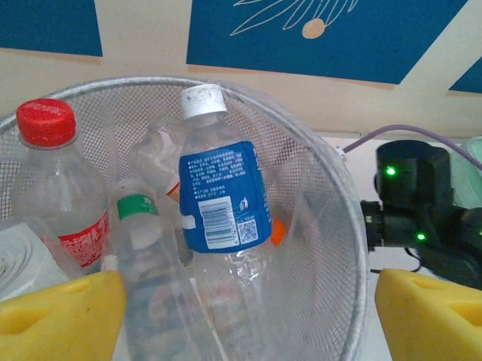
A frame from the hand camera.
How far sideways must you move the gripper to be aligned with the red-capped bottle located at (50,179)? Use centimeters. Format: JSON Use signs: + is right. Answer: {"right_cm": -13}
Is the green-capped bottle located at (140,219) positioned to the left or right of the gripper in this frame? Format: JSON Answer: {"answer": "left"}
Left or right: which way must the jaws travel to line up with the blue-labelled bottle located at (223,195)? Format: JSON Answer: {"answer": "left"}
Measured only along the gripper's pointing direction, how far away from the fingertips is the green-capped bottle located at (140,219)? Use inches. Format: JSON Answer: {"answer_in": 5}
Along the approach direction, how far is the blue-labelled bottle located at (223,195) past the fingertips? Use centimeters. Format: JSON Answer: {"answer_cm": 10}
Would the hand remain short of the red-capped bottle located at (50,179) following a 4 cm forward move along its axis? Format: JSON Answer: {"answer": true}
